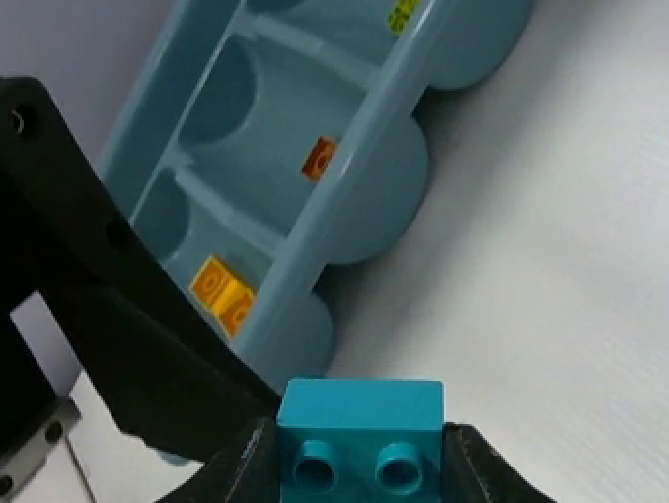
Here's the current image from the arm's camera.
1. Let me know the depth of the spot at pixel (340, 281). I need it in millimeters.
529 millimeters
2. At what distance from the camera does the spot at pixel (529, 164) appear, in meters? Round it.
0.45 meters
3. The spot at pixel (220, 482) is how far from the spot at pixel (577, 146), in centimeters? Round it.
36 centimeters
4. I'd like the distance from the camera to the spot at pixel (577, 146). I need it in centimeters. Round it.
43 centimeters
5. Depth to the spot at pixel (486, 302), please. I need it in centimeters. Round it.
44 centimeters
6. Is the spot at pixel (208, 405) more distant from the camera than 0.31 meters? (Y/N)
N
